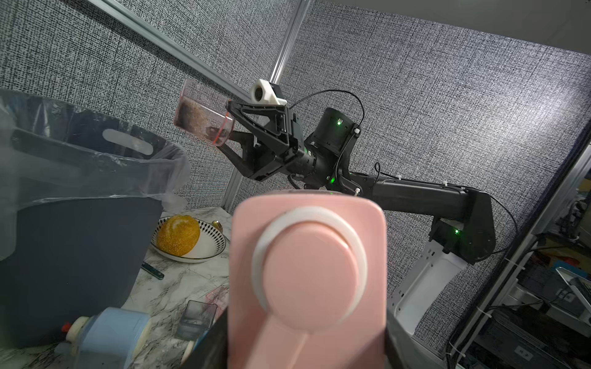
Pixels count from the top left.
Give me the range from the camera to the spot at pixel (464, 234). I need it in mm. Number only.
374
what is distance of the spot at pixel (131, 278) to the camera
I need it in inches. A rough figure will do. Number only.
14
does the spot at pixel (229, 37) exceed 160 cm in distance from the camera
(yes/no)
No.
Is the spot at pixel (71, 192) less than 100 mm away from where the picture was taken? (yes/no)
No.
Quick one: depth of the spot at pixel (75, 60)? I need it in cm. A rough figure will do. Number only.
42
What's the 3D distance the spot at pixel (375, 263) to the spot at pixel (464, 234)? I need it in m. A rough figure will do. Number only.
0.41
